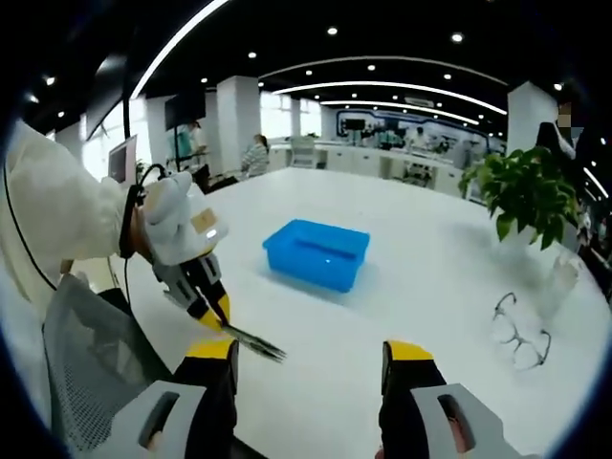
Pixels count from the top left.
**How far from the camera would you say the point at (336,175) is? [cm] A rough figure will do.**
105cm.

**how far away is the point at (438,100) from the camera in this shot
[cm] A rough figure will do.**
346cm.

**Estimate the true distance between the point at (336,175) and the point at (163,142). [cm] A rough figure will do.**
432cm.

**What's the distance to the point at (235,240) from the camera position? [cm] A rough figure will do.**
46cm.

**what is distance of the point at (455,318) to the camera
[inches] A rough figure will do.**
10in.

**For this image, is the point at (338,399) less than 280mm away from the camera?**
Yes.

